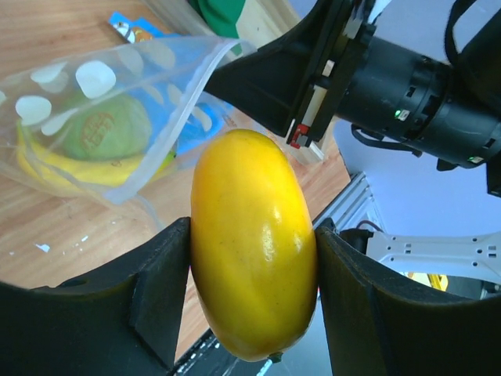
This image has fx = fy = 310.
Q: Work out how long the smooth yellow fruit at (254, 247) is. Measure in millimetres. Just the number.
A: 99
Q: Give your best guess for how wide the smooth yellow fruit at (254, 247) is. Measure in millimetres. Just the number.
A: 52
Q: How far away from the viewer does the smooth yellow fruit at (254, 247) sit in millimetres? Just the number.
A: 114
